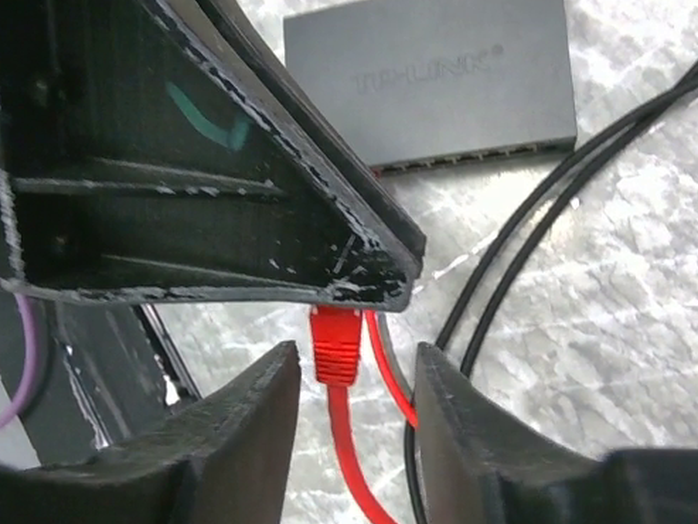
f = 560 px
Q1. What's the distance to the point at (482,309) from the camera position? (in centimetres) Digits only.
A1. 30.9

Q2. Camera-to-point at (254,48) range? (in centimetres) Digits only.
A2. 11.8

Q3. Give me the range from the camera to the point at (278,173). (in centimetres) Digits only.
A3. 11.5

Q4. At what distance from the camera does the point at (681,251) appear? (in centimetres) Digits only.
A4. 28.0

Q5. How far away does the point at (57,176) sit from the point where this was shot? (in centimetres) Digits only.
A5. 10.7

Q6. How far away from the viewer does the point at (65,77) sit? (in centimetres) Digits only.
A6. 10.9

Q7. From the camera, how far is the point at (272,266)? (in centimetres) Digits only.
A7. 12.3

